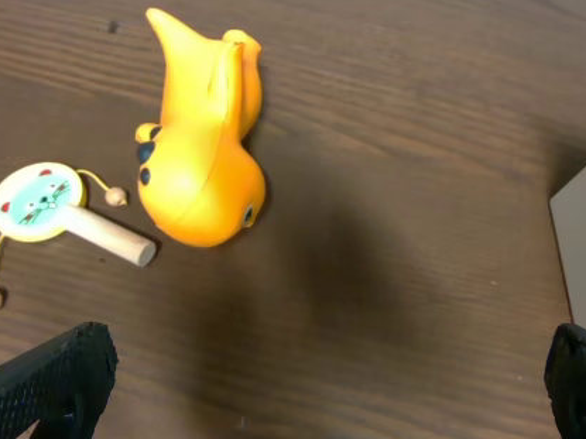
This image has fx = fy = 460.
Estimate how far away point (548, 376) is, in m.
0.094
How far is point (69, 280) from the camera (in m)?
0.252
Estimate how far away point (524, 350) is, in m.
0.268
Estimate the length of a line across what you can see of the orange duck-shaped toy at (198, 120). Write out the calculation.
Actual size ~ 12.6 cm
Endpoints: (196, 33), (203, 246)
Size in the image = sqrt((203 - 196)**2 + (246 - 33)**2) = 213 px
